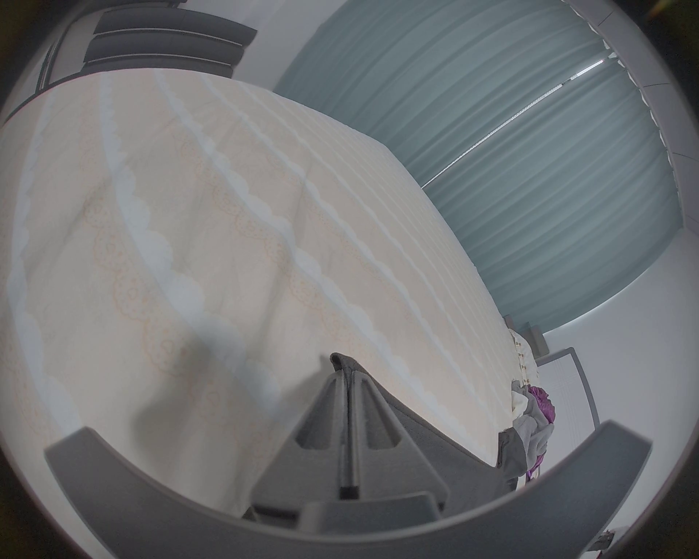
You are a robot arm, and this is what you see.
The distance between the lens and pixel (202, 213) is 0.094 meters.
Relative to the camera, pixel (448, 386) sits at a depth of 0.188 meters.
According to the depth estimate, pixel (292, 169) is 0.180 meters from the camera.
